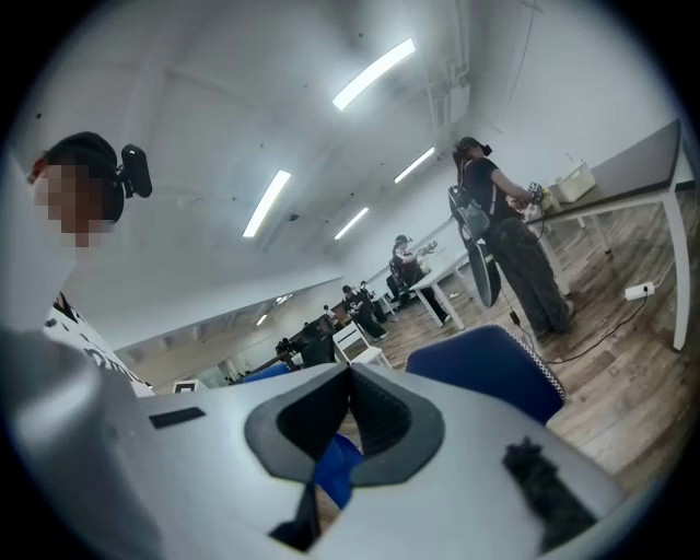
1. Tell me the distance between the camera and point (x=324, y=209).
~4.07 m
2. What depth does the camera see the chair at (x=493, y=368) at?
~0.30 m
3. Going by depth from the camera, is point (x=231, y=296) the nearer one relative to point (x=273, y=231)?
yes
4. Depth difference? point (x=354, y=175) vs. point (x=416, y=373).
~3.10 m
5. How distant is the chair at (x=493, y=368) from point (x=452, y=139)?
~5.86 m
